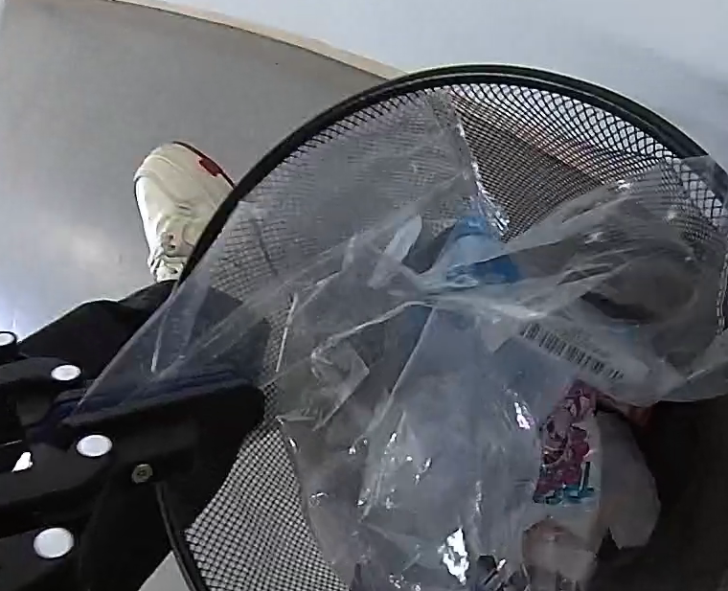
Input: Q: distance between point (312, 161) and point (511, 51), in inches? Roughly is fine.
Output: 5 inches
Input: Identify the one closer to the camera: point (101, 255) or point (312, 161).
Output: point (312, 161)
Input: Depth estimate for point (87, 55), please. Report lengths in inches. Roughly is fine.
Output: 38 inches
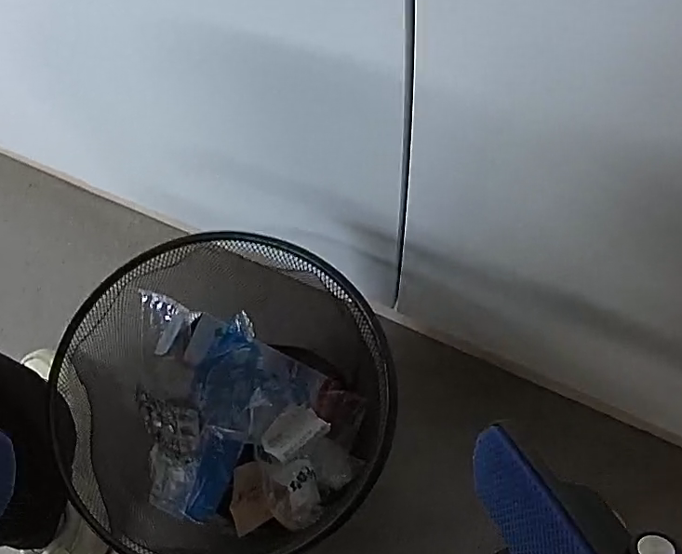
Input: Q: distance between point (541, 428) and point (158, 135), in inches? Roughly is fine.
Output: 20 inches
Input: Identify the one closer to the camera: point (158, 135) or point (480, 413).
Output: point (158, 135)
Input: Depth estimate for point (388, 490), please. Report lengths in inches. Roughly is fine.
Output: 24 inches
